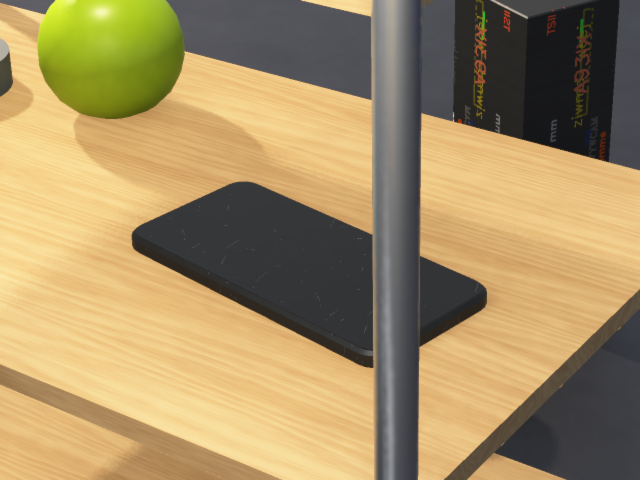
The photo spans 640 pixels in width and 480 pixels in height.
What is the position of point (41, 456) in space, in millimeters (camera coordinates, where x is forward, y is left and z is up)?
(956, 155, -120)

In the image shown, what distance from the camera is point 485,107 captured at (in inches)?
41.86

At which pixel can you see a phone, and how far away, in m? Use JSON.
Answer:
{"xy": [296, 267], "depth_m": 0.728}

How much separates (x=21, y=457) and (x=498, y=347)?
1.207 feet

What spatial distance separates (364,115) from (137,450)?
0.233 meters

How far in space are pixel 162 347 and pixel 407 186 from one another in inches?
8.02

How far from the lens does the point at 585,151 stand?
3.510ft

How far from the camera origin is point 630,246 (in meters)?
0.755

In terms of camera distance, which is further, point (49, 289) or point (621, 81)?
point (621, 81)

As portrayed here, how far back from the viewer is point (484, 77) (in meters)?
1.055

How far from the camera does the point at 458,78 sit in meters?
1.081

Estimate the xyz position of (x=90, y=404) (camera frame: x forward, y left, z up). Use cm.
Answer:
(65.8, 8.8, -6.3)

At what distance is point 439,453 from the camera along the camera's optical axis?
2.044ft

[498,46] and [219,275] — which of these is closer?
[219,275]

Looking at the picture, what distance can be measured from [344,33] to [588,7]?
52.0cm

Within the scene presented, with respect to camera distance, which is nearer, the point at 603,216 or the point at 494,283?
the point at 494,283

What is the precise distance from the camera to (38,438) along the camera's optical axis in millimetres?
971

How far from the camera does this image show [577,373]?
1.036m
